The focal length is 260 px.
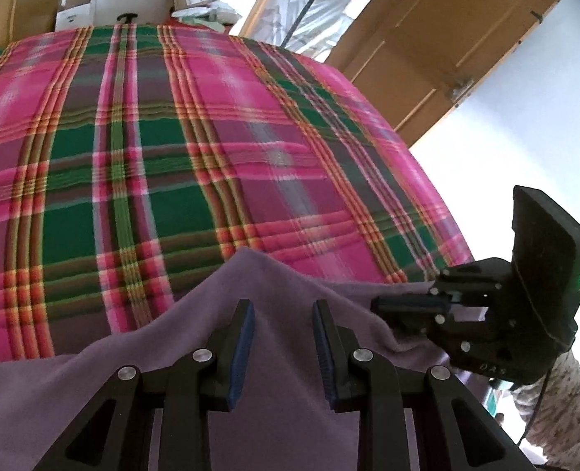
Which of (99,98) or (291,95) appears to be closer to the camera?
(99,98)

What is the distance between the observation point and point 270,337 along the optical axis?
5.14 inches

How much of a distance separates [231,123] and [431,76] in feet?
4.472

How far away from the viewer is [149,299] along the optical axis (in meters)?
0.117

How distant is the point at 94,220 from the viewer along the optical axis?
0.120 meters

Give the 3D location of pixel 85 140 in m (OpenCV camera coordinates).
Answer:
(-0.153, -0.073, 0.137)

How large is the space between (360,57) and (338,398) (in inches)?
73.46

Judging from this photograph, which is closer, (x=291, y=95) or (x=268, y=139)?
(x=268, y=139)

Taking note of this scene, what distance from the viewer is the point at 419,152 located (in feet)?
4.679

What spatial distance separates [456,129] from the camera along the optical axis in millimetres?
1174

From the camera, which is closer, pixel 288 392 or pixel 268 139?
pixel 288 392

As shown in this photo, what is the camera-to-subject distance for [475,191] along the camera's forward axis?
1186 mm

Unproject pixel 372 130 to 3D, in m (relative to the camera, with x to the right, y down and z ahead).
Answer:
(0.137, -0.174, 0.387)

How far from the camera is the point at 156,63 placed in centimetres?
22.1

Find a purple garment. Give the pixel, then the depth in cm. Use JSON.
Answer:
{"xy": [287, 369], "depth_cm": 12.6}

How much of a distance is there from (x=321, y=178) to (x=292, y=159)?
0.033m

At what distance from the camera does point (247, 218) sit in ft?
0.570

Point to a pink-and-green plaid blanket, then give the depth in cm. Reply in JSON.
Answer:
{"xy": [163, 142], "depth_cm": 17.2}

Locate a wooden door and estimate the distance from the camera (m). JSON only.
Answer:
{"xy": [445, 50], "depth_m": 0.900}

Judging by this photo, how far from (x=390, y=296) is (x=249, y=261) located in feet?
0.332
